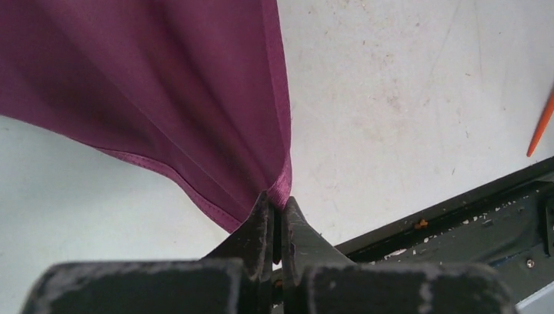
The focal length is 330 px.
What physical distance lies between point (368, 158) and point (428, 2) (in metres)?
0.151

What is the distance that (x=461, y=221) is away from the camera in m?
0.327

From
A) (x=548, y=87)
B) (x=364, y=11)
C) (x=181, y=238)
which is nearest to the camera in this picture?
(x=181, y=238)

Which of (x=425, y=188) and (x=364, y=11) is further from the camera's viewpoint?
(x=425, y=188)

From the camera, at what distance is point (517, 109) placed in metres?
0.346

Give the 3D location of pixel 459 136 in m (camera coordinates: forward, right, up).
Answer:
(0.319, 0.179, 0.020)

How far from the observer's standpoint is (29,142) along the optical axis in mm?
196

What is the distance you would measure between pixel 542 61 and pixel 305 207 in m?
0.317

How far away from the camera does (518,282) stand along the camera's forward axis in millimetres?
360

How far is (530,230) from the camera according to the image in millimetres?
364

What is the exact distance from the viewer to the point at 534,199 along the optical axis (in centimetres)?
36.3

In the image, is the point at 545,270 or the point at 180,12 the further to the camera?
the point at 545,270

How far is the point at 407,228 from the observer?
30.9 centimetres

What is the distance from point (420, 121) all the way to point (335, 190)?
10.7 centimetres

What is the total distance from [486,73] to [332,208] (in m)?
0.213

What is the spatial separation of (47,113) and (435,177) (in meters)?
0.312

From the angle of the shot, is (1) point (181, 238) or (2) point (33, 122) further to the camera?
(1) point (181, 238)

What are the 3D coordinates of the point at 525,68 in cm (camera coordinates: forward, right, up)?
(34.6, 26.6, 9.5)

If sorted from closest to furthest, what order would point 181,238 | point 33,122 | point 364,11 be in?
point 33,122, point 181,238, point 364,11

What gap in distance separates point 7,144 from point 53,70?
5.1cm

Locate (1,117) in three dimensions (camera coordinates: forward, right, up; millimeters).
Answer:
(191, -157, 23)

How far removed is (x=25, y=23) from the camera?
185 millimetres

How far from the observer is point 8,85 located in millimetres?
184
